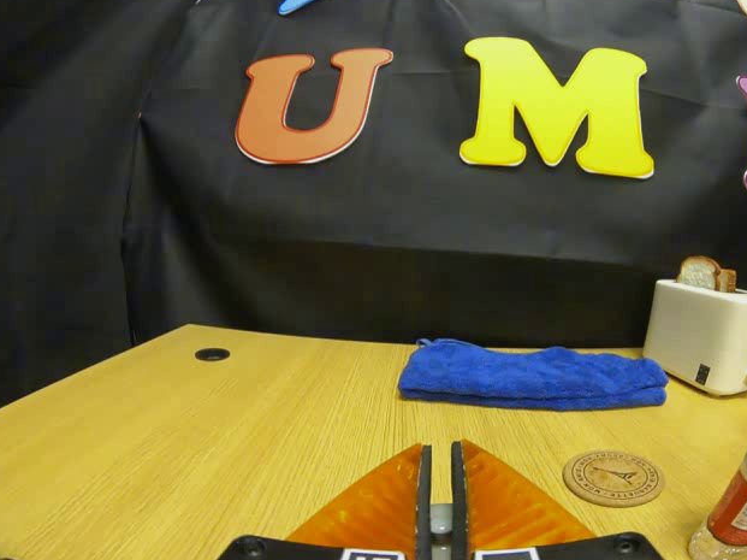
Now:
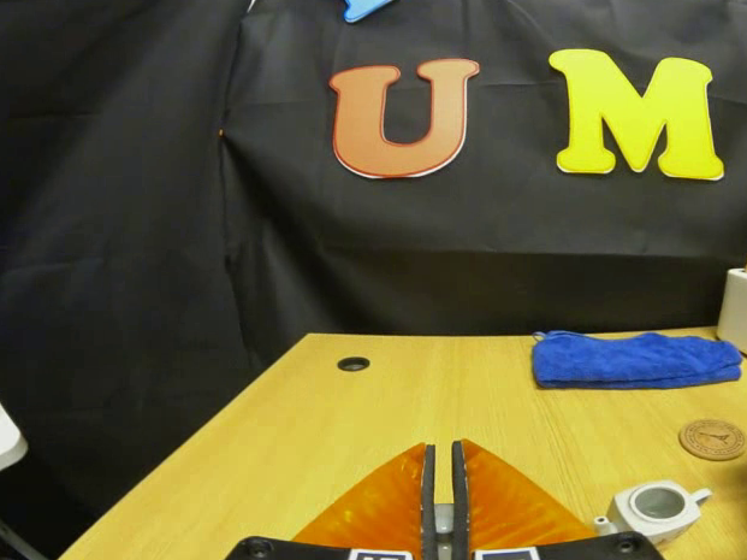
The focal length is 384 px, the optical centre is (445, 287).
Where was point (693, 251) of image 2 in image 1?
[612, 256]
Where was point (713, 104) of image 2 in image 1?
[646, 97]
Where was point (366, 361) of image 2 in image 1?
[225, 354]
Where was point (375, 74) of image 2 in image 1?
[291, 62]
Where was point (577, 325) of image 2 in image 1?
[474, 336]
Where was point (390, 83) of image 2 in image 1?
[302, 71]
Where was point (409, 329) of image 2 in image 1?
[289, 329]
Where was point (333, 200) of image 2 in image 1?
[225, 185]
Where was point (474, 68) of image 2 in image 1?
[388, 56]
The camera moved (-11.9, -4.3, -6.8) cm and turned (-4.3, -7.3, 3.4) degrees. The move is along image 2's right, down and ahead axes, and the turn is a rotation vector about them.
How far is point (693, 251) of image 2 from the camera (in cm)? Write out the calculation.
Match in image 1: (612, 256)
Lens distortion: too large to triangulate
Depth by eye: about 60.9 cm
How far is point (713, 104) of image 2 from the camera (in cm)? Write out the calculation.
Match in image 1: (646, 97)
Lens distortion: too large to triangulate
Depth by eye: about 53.1 cm
